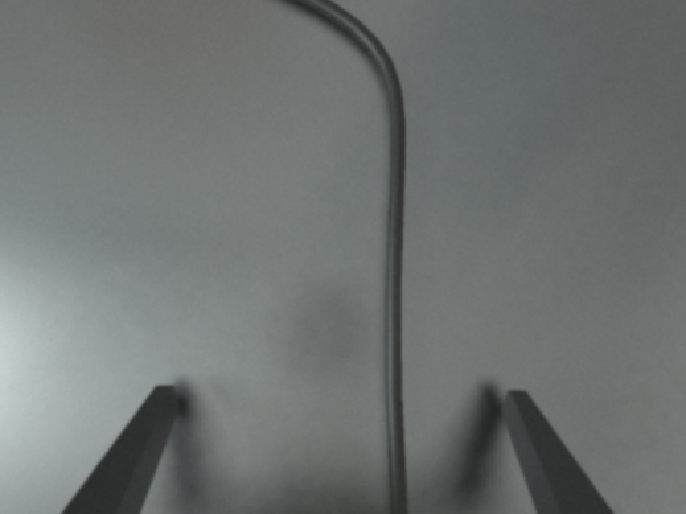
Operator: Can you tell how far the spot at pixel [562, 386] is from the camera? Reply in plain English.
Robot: The spot at pixel [562, 386] sits 5.7 inches from the camera.
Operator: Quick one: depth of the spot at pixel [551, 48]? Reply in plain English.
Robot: The camera is separated from the spot at pixel [551, 48] by 6.5 inches.
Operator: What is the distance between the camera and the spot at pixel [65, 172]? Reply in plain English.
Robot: The distance from the camera to the spot at pixel [65, 172] is 5.9 inches.
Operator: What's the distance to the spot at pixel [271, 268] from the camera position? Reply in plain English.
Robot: By my estimate, the spot at pixel [271, 268] is 5.8 inches from the camera.
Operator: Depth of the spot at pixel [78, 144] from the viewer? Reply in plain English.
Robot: Relative to the camera, the spot at pixel [78, 144] sits at a depth of 5.9 inches.
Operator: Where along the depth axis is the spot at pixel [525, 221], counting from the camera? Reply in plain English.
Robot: The spot at pixel [525, 221] appears at a camera distance of 6.0 inches.
